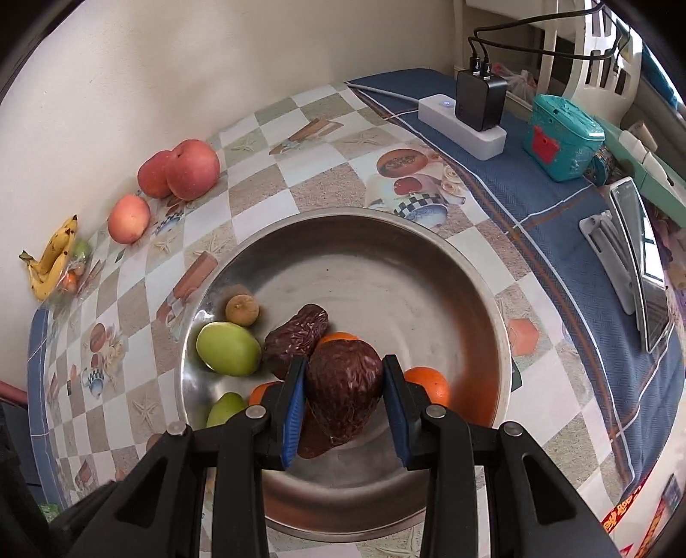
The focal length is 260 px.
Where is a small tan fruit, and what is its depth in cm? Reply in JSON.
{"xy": [241, 308], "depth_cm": 18.5}
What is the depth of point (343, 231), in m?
0.196
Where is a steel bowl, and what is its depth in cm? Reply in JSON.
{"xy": [391, 283], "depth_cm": 19.1}
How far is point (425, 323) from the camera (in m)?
0.176
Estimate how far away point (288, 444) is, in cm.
7.2
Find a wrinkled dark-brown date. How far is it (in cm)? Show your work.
Location: (299, 336)
Opposite edges: (266, 365), (325, 311)
Apparent size = sqrt((325 - 266)^2 + (365 - 311)^2) = 80 px
True size: about 5.2 cm
Depth = focal length * true size / apparent size = 260 * 5.2 / 80 = 16.9 cm
